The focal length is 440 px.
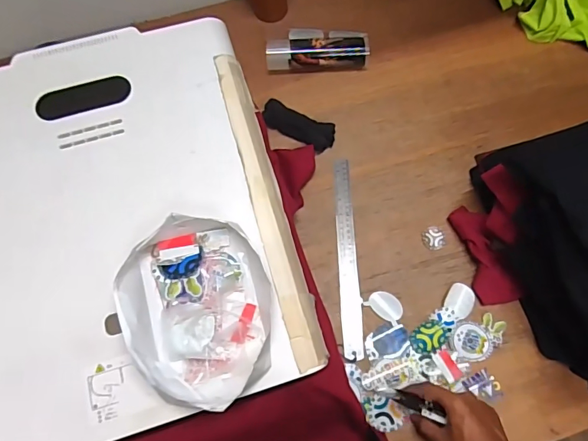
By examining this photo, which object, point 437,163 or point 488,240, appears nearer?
point 488,240

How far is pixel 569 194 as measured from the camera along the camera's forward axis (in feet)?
1.705

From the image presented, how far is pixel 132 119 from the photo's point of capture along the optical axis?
60.8 cm

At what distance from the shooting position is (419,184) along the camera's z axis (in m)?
0.735

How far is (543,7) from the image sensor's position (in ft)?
2.579

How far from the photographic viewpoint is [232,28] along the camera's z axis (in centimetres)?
84.1

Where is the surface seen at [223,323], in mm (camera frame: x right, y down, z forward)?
(-79, 117, 513)

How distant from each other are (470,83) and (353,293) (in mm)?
440

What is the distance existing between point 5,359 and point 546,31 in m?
0.971

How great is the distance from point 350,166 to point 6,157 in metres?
0.485

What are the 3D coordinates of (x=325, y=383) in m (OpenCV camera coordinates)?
(0.042, 0.213, 0.579)

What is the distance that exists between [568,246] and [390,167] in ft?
1.016

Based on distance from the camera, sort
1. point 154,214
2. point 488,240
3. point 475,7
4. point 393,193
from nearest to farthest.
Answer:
1. point 154,214
2. point 488,240
3. point 393,193
4. point 475,7

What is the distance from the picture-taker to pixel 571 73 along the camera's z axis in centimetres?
78.8

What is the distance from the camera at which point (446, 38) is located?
82.2 cm

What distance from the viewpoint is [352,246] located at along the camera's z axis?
708 millimetres

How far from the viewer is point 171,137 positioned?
0.598 meters

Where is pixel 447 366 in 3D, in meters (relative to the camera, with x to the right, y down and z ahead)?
(0.230, 0.218, 0.647)

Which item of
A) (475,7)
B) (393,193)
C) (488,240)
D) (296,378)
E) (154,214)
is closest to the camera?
(296,378)

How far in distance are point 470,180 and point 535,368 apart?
0.309 meters

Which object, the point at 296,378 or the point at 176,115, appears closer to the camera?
the point at 296,378

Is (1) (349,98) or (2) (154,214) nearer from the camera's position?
(2) (154,214)

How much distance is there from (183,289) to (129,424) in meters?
0.154
